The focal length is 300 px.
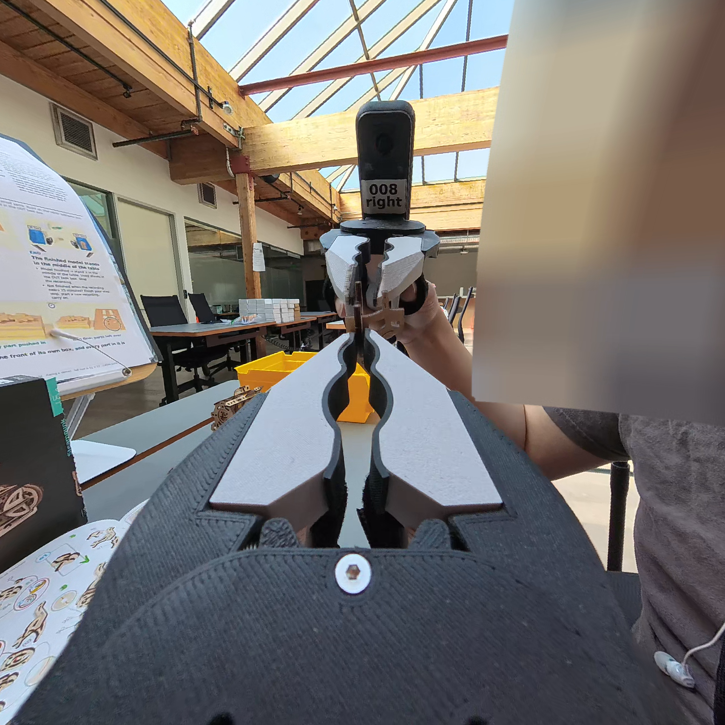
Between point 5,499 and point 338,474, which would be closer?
point 338,474

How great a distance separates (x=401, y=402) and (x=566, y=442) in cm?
35.4

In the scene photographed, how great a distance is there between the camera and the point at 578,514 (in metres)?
1.380

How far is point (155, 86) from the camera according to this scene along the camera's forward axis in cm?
313.0

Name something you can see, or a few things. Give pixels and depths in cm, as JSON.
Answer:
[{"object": "thin dark-edged slat", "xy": [358, 310], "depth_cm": 14.0}]

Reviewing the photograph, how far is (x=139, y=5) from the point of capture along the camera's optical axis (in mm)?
2910

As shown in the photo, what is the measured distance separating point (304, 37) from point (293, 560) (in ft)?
21.597

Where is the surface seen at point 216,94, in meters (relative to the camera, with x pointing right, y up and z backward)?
(-1.900, 3.494, -3.961)

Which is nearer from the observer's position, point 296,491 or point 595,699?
point 595,699

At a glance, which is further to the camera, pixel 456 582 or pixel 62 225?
pixel 62 225

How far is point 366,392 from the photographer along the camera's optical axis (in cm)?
57.8

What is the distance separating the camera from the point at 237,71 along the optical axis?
437.6cm

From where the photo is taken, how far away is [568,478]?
1.635 m

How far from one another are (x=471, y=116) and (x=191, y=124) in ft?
11.346

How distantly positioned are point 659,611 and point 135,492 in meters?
0.550

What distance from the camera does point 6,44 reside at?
292.0cm

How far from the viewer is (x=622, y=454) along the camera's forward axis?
331 millimetres

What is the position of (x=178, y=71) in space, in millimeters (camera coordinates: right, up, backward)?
(-2045, 3230, -3372)
